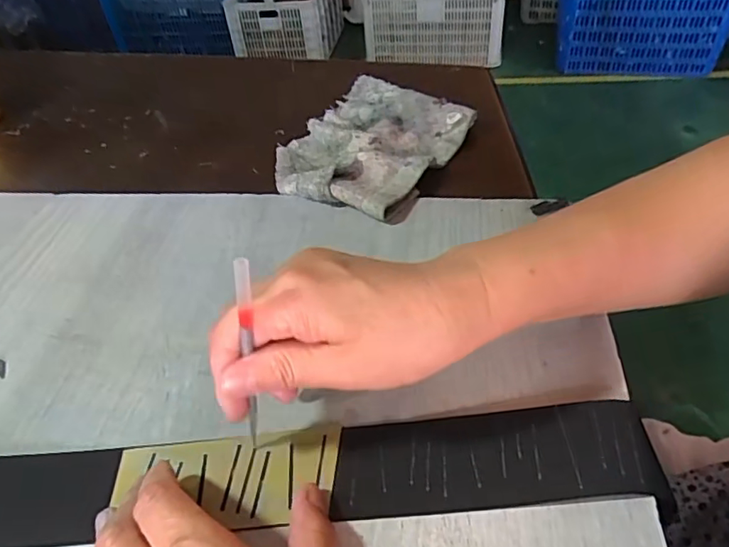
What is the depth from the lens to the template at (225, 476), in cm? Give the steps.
Opposite edges: (110, 499), (336, 470)
Real span across the view ≈ 11.8 cm
Span in pixels = √((336 − 110)² + (499 − 470)²) = 228 px
Focal length ≈ 550 px
Distance from the camera = focal length × real span / span in pixels = 550 × 11.8 / 228 = 28.5 cm
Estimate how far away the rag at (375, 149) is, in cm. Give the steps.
Opposite edges: (276, 188), (476, 112)
Real span across the view ≈ 19.7 cm
Span in pixels = √((476 − 276)² + (188 − 112)²) = 214 px
Distance from the camera = focal length × real span / span in pixels = 550 × 19.7 / 214 = 50.6 cm
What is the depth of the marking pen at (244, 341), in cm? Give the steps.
Opposite edges: (242, 257), (253, 447)
Real span across the view ≈ 9.0 cm
Span in pixels = √((253 − 242)² + (447 − 257)²) = 190 px
Distance from the camera = focal length × real span / span in pixels = 550 × 9.0 / 190 = 26.1 cm
